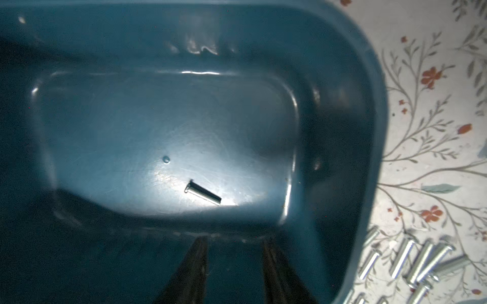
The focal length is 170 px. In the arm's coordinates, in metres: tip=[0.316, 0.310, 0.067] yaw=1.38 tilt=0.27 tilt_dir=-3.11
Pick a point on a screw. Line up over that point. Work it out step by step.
Screw: pixel (421, 259)
Spot straight below the gripper: (242, 197)
Gap right in the picture ~ 0.164 m
Gap up in the picture ~ -0.052 m
Picture right, in the arm's axes = (cos(yaw), sin(yaw)) = (cos(1.38), sin(1.38)) = (0.190, 0.982)
Picture up, in the arm's axes = (-sin(yaw), cos(yaw)) = (-0.982, 0.190)
Move = gap right * picture right + gap up * picture up = 0.164 * (0.190, 0.982) + (-0.052) * (-0.982, 0.190) = (0.082, 0.151) m
Goal = tip + move = (0.316, 0.310) + (0.082, 0.151) = (0.398, 0.461) m
Distance to move = sqrt(0.082**2 + 0.151**2) = 0.172 m
Lined up before moving (within 0.02 m)? 0.172 >= 0.02, so no
